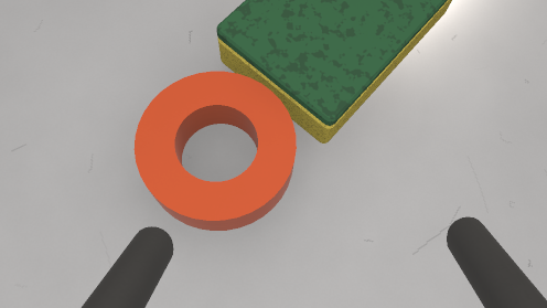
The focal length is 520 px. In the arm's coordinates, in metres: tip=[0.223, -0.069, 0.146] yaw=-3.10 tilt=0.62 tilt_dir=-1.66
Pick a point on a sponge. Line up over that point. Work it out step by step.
Sponge: pixel (332, 35)
Going straight down, the gripper lands at: (296, 270)
Error right in the image ≈ 0.015 m
Error up in the image ≈ 0.091 m
Image right, in the arm's axes = (cos(yaw), sin(yaw)) = (cos(-3.10), sin(-3.10)) = (-0.999, -0.042)
Image up, in the arm's axes = (-sin(yaw), cos(yaw)) = (0.042, -0.999)
Move = error right × image right + error up × image up = 0.015 × (-0.999, -0.042) + 0.091 × (0.042, -0.999) = (-0.011, -0.092) m
Target = tip + move = (0.223, -0.069) + (-0.011, -0.092) = (0.212, -0.161) m
Length of the move = √((-0.011)² + (-0.092)²) = 0.093 m
Lined up before moving (within 0.02 m)? 0.093 ≥ 0.02, so no
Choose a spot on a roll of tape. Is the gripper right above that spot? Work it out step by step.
Roll of tape: pixel (197, 113)
Going straight down, the gripper lands at: (296, 270)
Error right in the image ≈ -0.040 m
Error up in the image ≈ 0.061 m
Image right, in the arm's axes = (cos(yaw), sin(yaw)) = (cos(-3.10), sin(-3.10)) = (-0.999, -0.042)
Image up, in the arm's axes = (-sin(yaw), cos(yaw)) = (0.042, -0.999)
Move = error right × image right + error up × image up = -0.040 × (-0.999, -0.042) + 0.061 × (0.042, -0.999) = (0.043, -0.059) m
Target = tip + move = (0.223, -0.069) + (0.043, -0.059) = (0.266, -0.128) m
Length of the move = √(0.043² + (-0.059)²) = 0.073 m
Lined up (within 0.02 m)? 0.073 ≥ 0.02, so no
